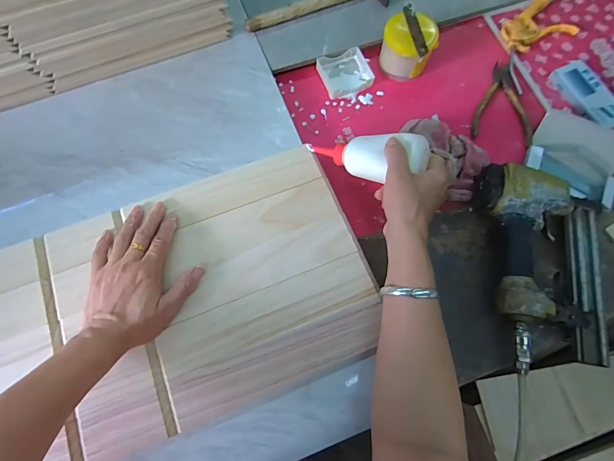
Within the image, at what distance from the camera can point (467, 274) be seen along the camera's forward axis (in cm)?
44.1

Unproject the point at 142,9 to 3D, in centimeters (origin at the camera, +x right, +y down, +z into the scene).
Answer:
(-22.8, -30.6, 46.7)

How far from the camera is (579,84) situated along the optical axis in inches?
21.13

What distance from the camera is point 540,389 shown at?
555 millimetres

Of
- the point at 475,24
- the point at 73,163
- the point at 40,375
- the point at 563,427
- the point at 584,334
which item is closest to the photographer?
the point at 40,375

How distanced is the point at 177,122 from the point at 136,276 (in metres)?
0.24

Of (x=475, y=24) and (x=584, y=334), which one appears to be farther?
(x=475, y=24)

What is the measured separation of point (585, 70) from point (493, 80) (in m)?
0.14

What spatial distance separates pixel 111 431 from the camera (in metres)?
0.37

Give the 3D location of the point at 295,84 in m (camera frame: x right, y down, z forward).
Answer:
(-0.019, -0.239, 0.552)

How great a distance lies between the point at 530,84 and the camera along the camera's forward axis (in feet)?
1.79

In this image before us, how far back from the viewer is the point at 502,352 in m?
0.40

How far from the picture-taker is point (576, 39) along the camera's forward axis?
1.903 feet

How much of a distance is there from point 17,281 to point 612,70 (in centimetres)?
93.2

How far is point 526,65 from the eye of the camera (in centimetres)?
56.1

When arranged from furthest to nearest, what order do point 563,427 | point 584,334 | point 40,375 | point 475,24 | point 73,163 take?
1. point 475,24
2. point 563,427
3. point 73,163
4. point 584,334
5. point 40,375

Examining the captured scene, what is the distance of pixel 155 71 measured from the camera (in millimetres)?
530

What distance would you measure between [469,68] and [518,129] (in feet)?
0.43

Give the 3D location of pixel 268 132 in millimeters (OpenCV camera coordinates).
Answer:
(-56, -143, 494)

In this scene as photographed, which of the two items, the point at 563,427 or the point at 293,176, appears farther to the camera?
the point at 563,427

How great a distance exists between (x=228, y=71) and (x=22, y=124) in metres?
0.31

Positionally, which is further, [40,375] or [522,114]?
[522,114]

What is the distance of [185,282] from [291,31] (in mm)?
436
